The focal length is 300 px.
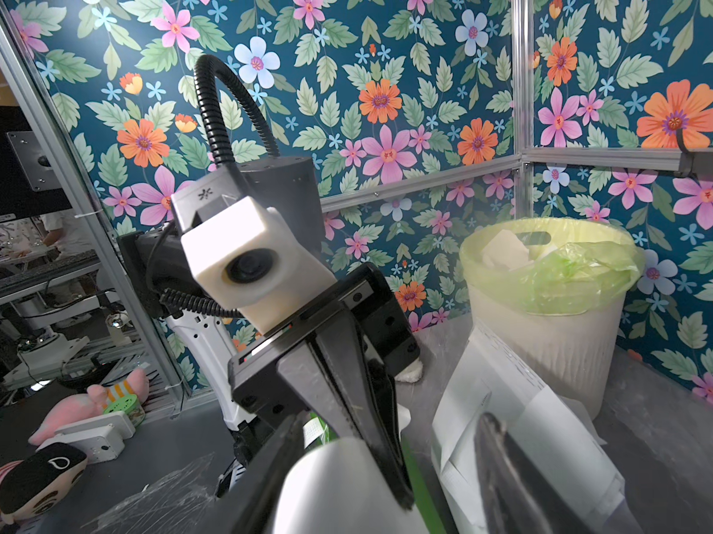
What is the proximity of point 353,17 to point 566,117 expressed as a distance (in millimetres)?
525

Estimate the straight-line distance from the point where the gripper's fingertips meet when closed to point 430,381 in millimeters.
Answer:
648

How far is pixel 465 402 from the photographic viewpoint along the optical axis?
40.6cm

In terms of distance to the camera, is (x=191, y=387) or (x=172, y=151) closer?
(x=172, y=151)

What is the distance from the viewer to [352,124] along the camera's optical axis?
0.708 meters

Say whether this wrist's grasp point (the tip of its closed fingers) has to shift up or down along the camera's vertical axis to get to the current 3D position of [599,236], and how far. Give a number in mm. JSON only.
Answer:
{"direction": "up", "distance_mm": 99}

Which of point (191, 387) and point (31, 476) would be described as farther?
point (191, 387)

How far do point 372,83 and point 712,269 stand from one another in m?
0.727

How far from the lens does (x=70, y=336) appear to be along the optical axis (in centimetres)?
111.2

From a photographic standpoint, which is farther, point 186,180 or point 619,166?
point 186,180

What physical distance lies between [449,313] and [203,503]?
71.5 cm

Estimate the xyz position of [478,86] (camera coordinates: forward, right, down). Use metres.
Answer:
(0.734, 0.316, -0.431)

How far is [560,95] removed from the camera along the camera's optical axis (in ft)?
2.118

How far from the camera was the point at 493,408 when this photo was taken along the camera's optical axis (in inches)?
14.19

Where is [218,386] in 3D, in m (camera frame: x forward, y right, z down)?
(0.498, -0.215, 0.177)

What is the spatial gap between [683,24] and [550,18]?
284 millimetres

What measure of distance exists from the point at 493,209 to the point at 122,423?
40.97 inches

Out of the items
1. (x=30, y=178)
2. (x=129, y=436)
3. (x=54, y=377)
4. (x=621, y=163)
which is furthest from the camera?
(x=54, y=377)

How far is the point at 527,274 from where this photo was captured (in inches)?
15.17

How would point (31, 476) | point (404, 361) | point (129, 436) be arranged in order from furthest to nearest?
point (129, 436)
point (31, 476)
point (404, 361)

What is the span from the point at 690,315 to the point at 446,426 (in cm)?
50.1

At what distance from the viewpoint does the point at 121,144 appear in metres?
0.638

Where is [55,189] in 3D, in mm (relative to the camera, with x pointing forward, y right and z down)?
(683, -628, -152)

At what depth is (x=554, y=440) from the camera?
278 millimetres

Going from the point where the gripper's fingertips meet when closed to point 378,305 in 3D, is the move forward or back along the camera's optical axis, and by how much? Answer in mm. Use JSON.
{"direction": "forward", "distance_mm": 87}

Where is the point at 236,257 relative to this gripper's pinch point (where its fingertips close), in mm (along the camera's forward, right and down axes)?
(21, -53, -52)

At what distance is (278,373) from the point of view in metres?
0.152
